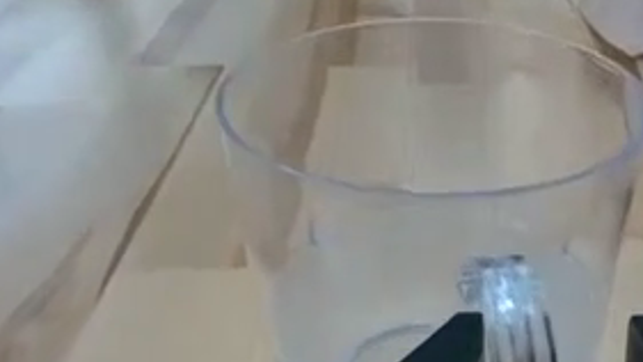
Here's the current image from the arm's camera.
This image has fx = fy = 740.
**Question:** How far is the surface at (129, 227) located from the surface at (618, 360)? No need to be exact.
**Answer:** about 15 cm

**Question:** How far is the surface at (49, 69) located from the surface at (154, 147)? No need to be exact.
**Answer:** about 10 cm

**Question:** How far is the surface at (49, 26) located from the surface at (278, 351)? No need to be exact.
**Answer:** about 28 cm

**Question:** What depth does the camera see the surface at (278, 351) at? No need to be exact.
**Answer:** about 19 cm

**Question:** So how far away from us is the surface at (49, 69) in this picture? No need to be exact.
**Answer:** about 36 cm

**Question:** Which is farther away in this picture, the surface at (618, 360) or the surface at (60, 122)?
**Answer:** the surface at (60, 122)

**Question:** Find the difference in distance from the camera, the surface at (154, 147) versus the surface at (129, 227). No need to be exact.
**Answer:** about 5 cm

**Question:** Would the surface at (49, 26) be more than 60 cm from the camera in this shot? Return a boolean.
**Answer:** false

